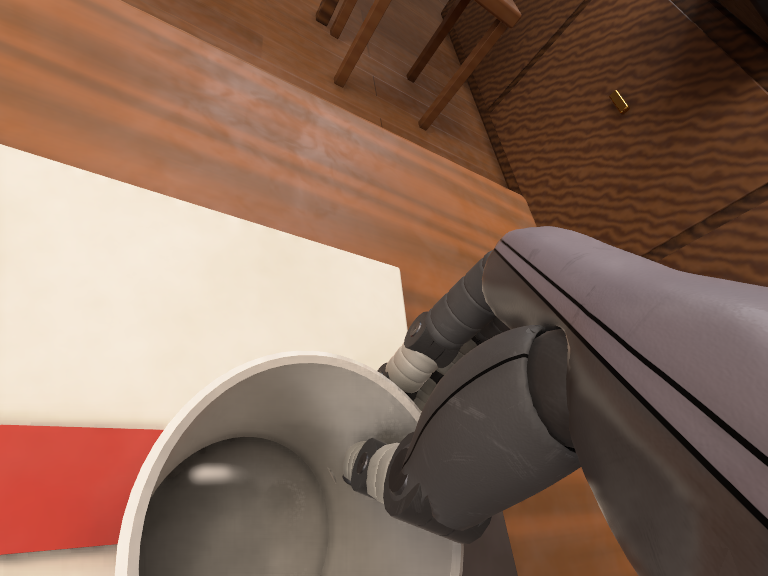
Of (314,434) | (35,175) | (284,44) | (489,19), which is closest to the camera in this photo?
(314,434)

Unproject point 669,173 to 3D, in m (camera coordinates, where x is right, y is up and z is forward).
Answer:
(0.850, 0.341, 1.214)

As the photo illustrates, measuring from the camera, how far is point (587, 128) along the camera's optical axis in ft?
4.89

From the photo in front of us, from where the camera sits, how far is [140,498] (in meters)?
0.09

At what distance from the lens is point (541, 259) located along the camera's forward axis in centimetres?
9.4

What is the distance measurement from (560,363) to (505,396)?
0.01 meters

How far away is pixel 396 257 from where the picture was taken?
43.2 centimetres

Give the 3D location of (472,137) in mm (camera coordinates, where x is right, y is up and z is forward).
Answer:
(409, 696, 1885)

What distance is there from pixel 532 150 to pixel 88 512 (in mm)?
1819

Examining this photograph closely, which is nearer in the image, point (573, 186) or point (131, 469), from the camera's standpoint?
point (131, 469)

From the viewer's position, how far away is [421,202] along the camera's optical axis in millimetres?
516

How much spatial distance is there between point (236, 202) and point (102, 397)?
193 mm

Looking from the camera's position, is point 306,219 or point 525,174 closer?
point 306,219

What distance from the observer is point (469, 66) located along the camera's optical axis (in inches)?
56.89

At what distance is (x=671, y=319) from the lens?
0.184 feet

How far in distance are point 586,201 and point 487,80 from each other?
98.8 centimetres

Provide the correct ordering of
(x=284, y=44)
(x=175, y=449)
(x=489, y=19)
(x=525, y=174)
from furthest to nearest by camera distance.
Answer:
(x=489, y=19)
(x=525, y=174)
(x=284, y=44)
(x=175, y=449)

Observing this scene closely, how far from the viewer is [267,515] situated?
0.581ft

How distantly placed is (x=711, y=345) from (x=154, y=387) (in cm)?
24.9

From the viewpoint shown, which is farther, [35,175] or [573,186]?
[573,186]

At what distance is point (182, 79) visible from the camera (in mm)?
394

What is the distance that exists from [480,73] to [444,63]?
0.22 meters

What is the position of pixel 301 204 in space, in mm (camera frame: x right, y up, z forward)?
(-80, 81, 395)
